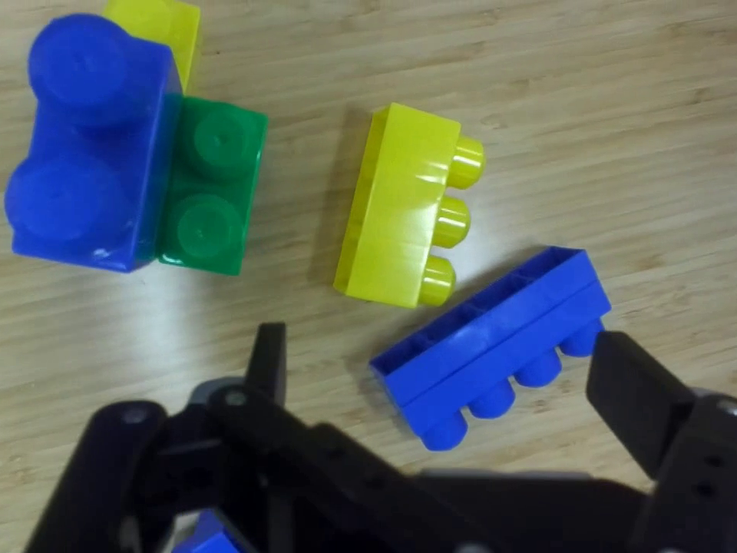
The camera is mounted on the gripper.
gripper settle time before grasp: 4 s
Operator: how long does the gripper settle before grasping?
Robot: It settles for 4 s before grasping.
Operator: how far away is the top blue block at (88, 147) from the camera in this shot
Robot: approximately 15.1 centimeters
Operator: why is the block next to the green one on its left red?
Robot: It isn't red, the block just left of the green one is blue.
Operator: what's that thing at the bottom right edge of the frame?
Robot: It's a black gripper finger, part of the gripper itself.
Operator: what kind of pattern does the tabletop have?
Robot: light wood grain
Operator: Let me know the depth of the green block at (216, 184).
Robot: approximately 20.3 centimeters
